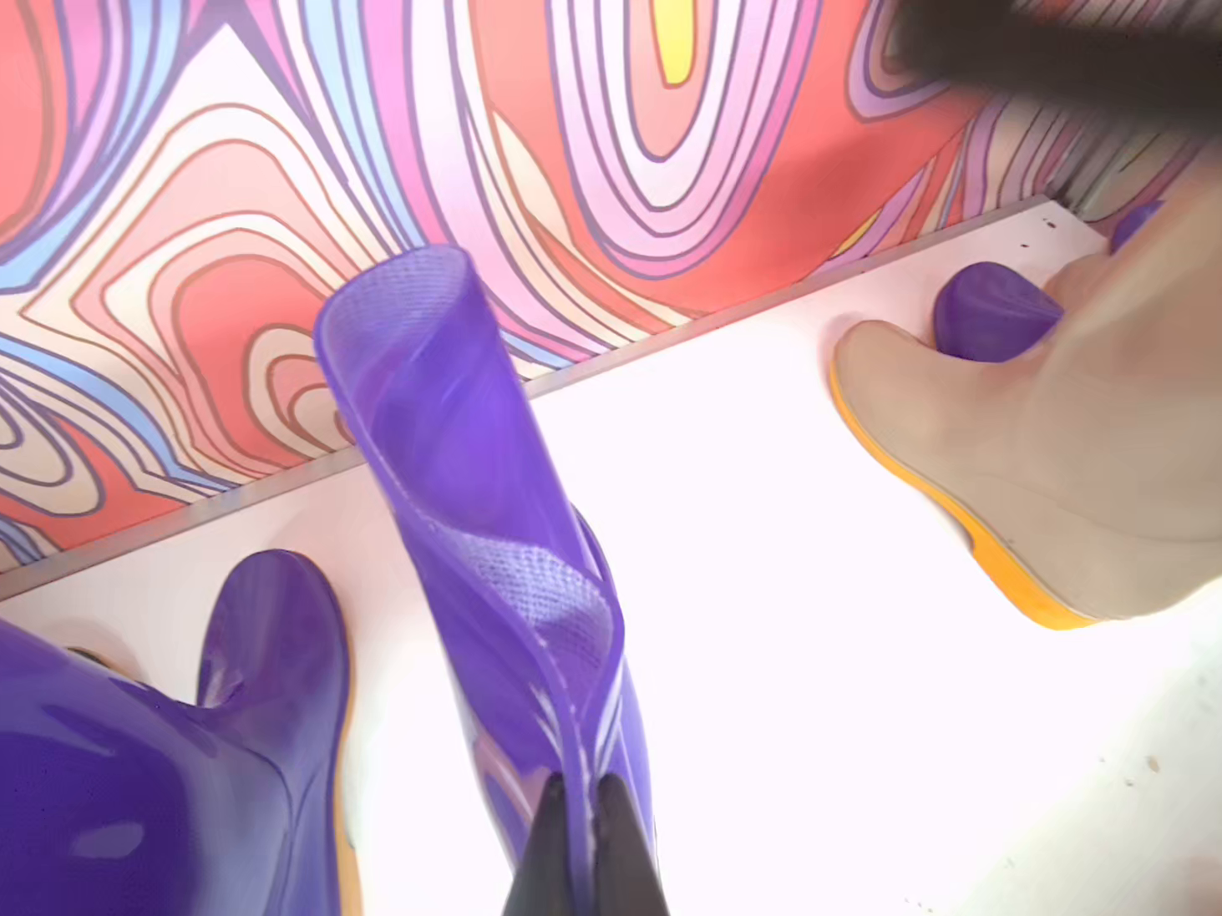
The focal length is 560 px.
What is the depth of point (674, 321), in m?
0.513
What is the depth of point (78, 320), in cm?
32.5
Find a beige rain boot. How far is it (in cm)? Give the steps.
Pixel: (1163, 453)
Opposite edges: (1097, 267), (1201, 584)
Span in the image = √((1201 - 1097)² + (584 - 267)²) = 334 px
Physical span ≈ 15.5 cm
Distance = focal length · physical span / span in the image = 560 · 15.5 / 334 = 26.0 cm
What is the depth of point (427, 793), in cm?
32.5
